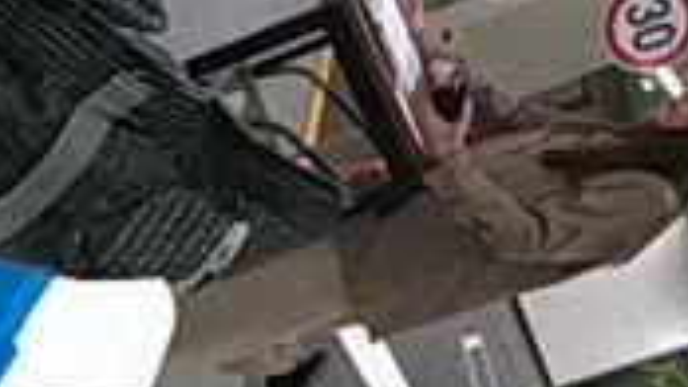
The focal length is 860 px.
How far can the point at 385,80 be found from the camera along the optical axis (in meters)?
1.350

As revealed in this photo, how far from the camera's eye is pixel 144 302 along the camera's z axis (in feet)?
2.780

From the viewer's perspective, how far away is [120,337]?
783 millimetres

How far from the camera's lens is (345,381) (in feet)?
12.484
